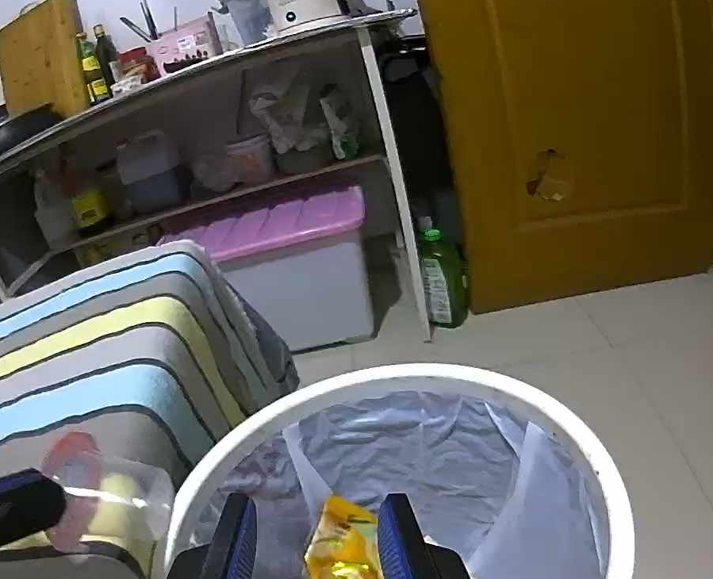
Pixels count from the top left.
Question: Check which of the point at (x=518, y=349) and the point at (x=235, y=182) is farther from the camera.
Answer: the point at (x=235, y=182)

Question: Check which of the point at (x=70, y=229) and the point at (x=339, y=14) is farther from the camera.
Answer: the point at (x=70, y=229)

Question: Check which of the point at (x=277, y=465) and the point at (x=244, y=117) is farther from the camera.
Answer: the point at (x=244, y=117)

